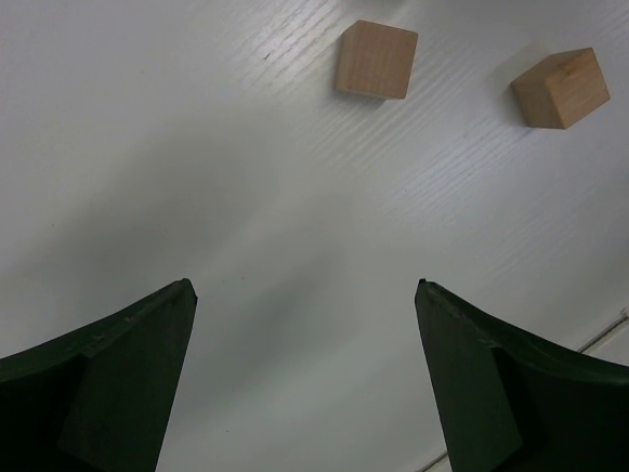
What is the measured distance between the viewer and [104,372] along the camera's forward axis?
0.299 feet

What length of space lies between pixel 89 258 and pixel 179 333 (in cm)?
11.9

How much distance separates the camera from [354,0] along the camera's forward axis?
0.211 metres

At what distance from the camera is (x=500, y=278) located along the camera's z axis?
0.881 ft

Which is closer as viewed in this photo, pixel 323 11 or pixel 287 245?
pixel 323 11

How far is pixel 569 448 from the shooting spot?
60 mm

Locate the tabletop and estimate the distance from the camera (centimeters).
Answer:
(188,140), 21.8 centimeters

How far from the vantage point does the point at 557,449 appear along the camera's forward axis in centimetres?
6.2

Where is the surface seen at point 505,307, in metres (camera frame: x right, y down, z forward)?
(0.125, 0.047, 0.275)

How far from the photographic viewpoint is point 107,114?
209 mm

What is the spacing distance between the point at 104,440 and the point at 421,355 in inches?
8.70

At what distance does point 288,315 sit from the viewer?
0.832 feet

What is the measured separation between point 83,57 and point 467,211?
0.716 feet

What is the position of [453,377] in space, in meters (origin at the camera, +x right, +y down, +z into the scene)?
(0.036, 0.037, 0.110)

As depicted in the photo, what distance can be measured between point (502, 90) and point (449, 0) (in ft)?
0.186

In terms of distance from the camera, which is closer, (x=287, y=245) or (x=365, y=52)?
(x=365, y=52)

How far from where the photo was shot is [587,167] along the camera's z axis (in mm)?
256
